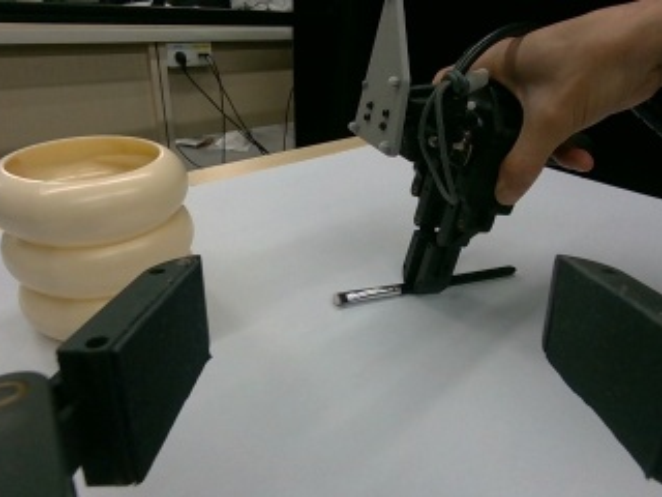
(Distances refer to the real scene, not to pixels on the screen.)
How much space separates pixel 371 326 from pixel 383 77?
152 millimetres

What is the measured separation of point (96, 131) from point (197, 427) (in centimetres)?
162.3

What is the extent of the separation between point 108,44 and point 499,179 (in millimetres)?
1593

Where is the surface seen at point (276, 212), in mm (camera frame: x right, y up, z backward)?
(-53, 35, -436)

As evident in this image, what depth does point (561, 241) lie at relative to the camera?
0.41 m

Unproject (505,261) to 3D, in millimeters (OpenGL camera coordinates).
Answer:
(146, -11, -372)

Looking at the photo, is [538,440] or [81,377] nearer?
[81,377]

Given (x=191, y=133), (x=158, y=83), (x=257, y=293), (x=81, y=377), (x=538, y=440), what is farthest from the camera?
(x=191, y=133)

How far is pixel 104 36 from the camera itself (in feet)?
4.63

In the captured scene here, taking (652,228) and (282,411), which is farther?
(652,228)

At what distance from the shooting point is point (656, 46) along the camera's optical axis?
0.735 feet

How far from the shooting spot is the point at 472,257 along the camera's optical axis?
37.5 cm

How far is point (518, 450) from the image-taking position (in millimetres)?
214

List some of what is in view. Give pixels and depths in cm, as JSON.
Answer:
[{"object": "wall socket", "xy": [189, 50], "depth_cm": 159.7}]

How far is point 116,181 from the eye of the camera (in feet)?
0.75

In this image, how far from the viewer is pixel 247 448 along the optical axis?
0.21 metres

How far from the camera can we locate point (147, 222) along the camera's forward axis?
240mm

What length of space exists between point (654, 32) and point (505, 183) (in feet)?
0.33
